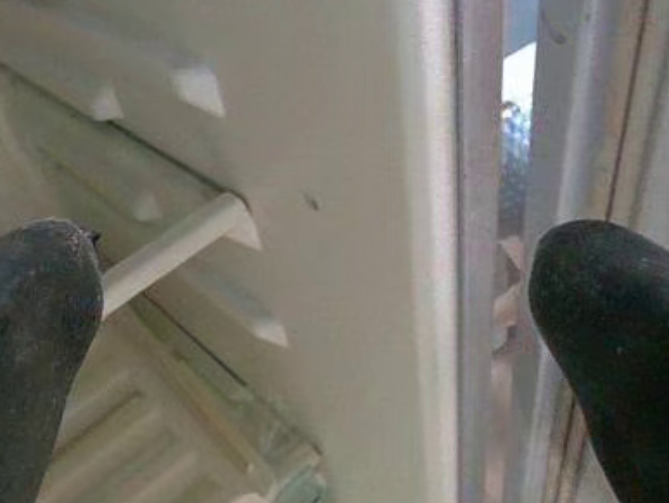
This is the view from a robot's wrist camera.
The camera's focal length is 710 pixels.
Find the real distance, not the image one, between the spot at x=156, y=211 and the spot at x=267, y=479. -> About 15.3 centimeters.
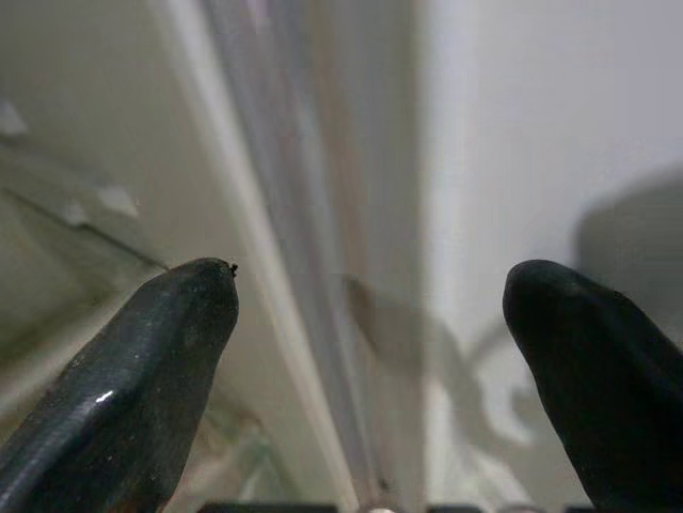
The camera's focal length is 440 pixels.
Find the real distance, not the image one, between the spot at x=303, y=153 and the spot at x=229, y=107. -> About 2.6 centimeters.
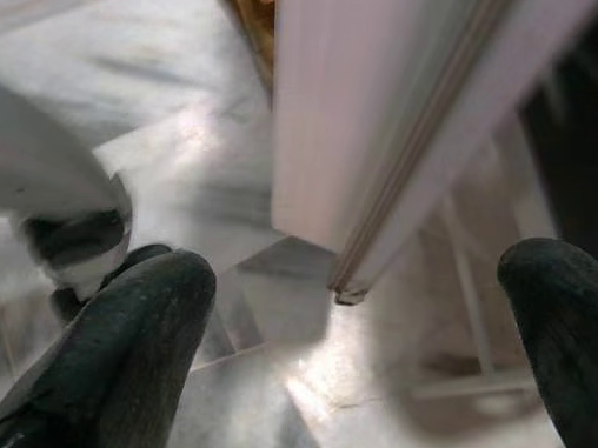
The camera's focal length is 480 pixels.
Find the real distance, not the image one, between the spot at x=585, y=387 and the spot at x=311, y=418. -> About 63.6 centimeters.
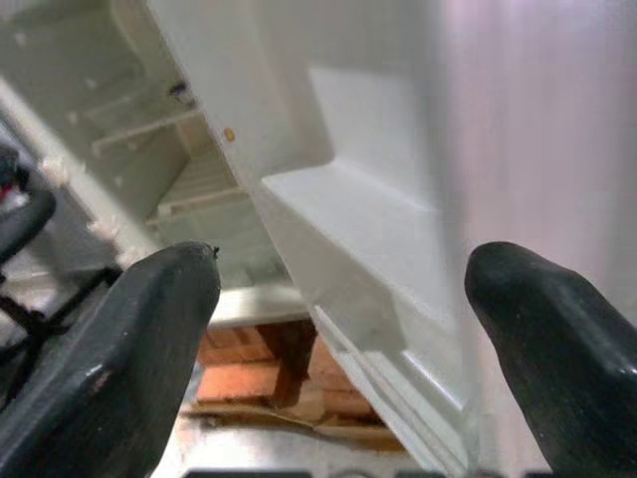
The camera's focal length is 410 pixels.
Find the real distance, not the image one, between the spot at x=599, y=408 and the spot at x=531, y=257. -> About 3.2 centimeters.
